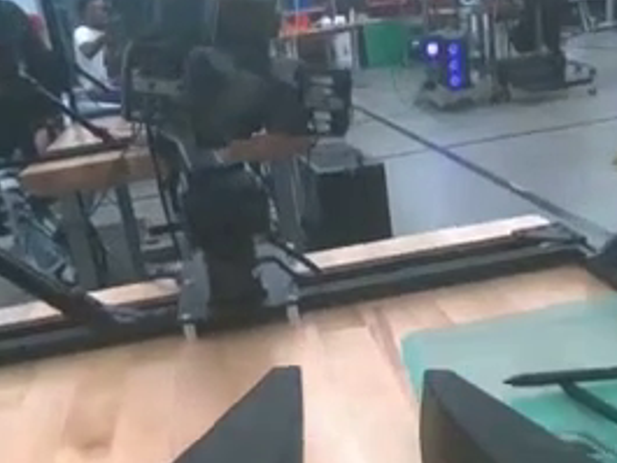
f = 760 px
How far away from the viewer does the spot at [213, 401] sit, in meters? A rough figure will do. The depth is 0.63 m.
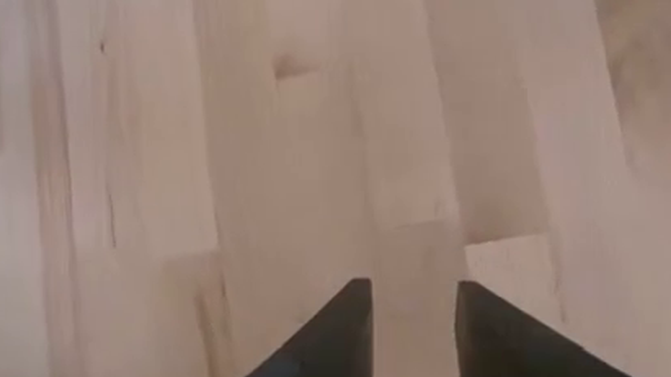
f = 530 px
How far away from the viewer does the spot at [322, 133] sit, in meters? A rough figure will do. The depth is 0.31 m.
